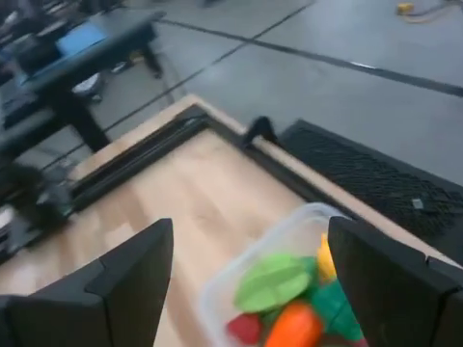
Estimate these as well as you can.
Q: How far forward, along the gripper's axis, is the red berry seen at <245, 327> from the tips of the jaws? [cm] Just the number.
A: 13.4
Q: How much up-down offset separates the red berry seen at <245, 327> from the TCP's approach line in the tool frame? [cm]
A: down 18.5
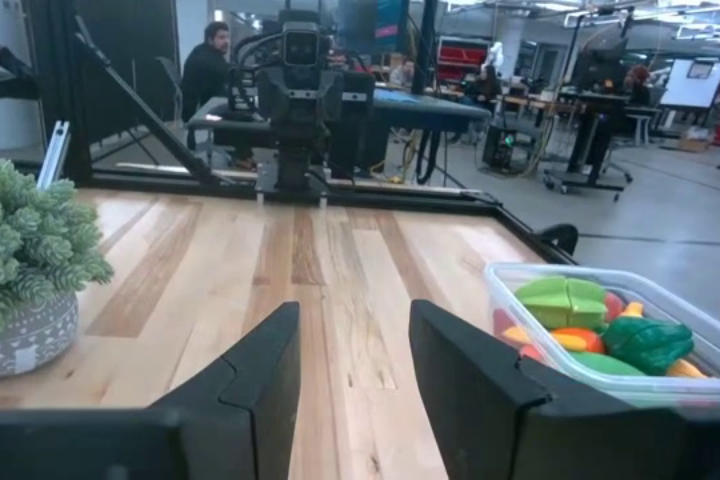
Q: How far forward, along the gripper's axis, is the dark green lobed toy vegetable seen at <647, 342> from the tips of the jaws? [cm] Just the number.
A: 18.5
Q: How much up-down offset separates the dark green lobed toy vegetable seen at <647, 342> from the TCP's approach line in the tool frame? [cm]
A: down 13.0
